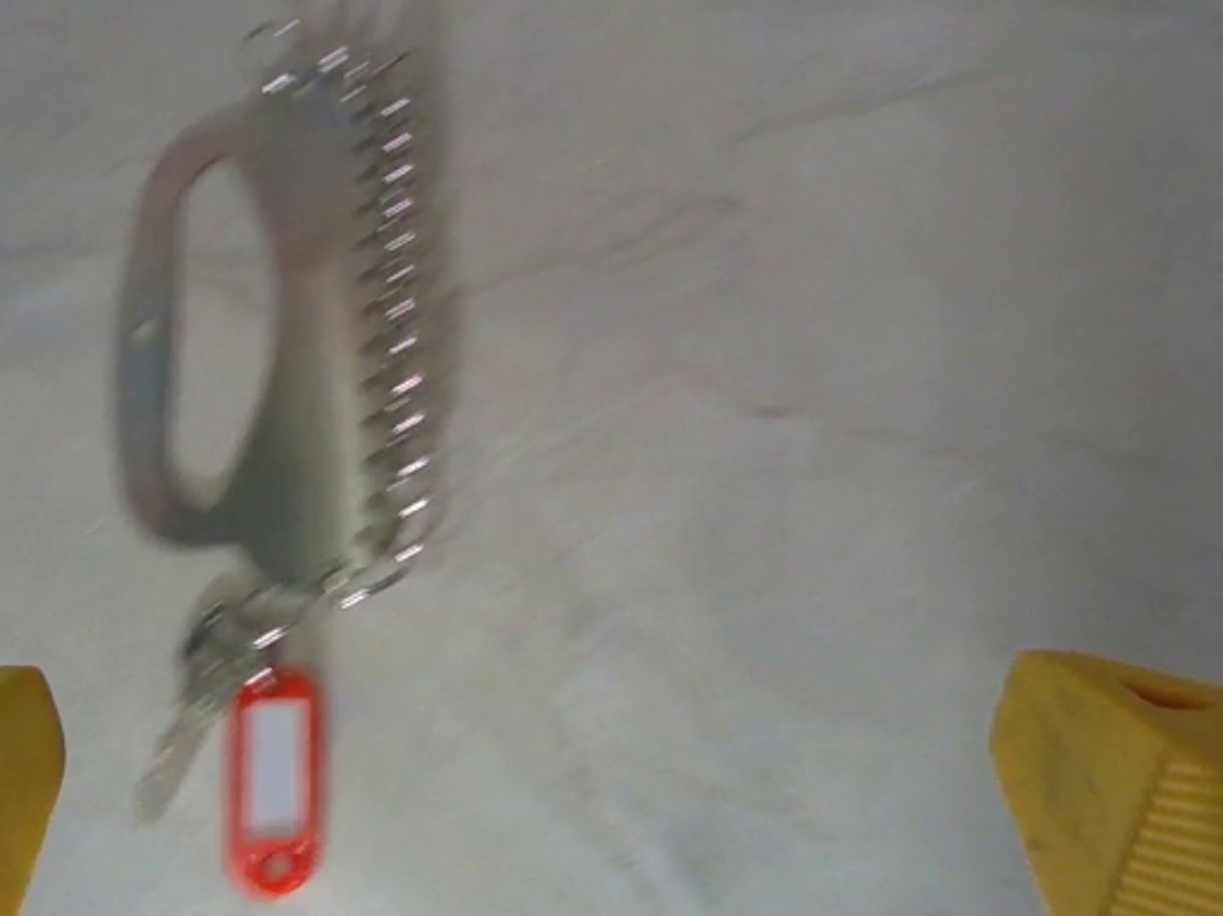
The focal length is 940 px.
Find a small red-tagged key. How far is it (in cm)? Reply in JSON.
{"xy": [272, 836], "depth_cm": 21.2}
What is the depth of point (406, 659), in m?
0.22
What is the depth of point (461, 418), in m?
0.23
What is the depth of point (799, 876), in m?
0.19
